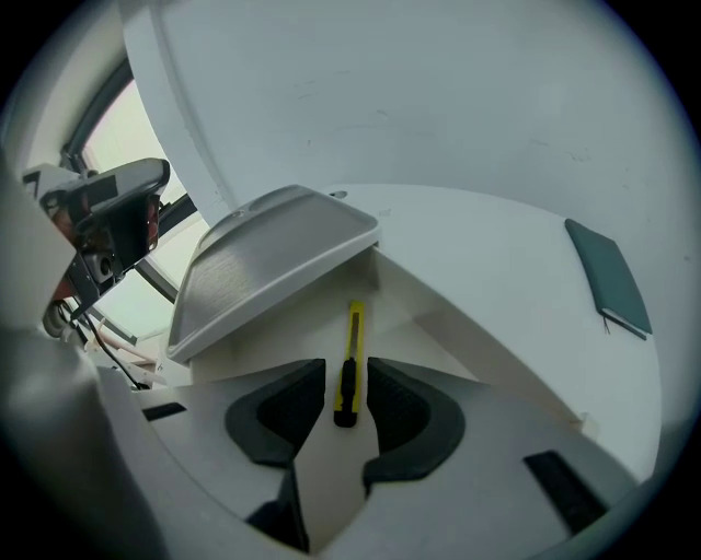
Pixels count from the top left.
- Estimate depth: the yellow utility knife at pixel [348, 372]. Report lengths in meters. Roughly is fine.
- ~0.11 meters
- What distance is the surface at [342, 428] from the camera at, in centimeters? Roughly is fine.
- ~9 centimeters
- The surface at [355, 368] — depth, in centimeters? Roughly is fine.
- ~12 centimeters
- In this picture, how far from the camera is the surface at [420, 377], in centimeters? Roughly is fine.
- ~7 centimeters
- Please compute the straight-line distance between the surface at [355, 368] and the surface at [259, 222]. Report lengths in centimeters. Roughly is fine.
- ~20 centimeters
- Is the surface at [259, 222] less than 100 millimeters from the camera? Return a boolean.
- false
